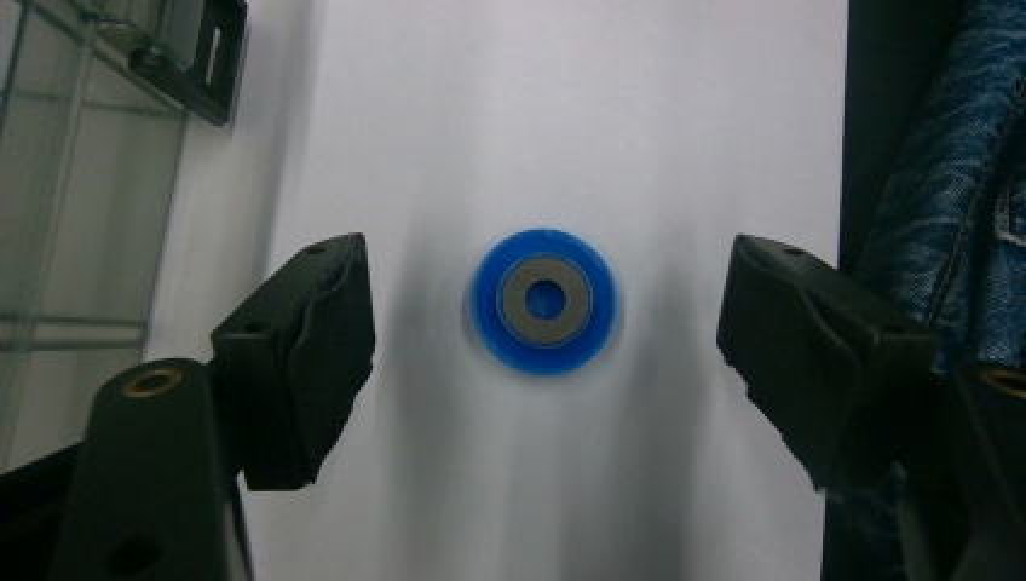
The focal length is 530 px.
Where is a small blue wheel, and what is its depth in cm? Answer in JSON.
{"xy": [543, 291], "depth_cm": 10.6}
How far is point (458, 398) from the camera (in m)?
0.108
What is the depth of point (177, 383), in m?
0.061
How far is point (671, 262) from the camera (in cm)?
11.2
